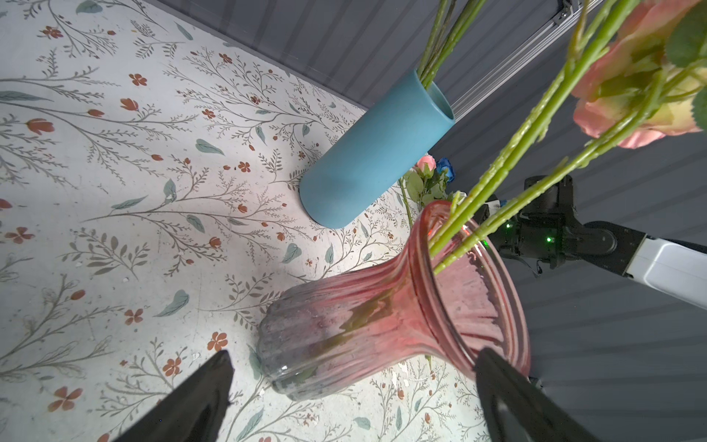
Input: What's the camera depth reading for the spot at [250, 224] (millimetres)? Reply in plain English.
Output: Depth: 302 millimetres.
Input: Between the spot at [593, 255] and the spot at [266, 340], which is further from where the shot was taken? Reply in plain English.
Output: The spot at [593, 255], it's more distant.
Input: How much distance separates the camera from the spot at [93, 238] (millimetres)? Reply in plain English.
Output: About 206 millimetres.
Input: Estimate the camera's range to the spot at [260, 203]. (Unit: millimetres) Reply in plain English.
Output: Looks like 324 millimetres.
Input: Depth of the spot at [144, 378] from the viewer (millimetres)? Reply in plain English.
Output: It's roughly 191 millimetres from the lens.
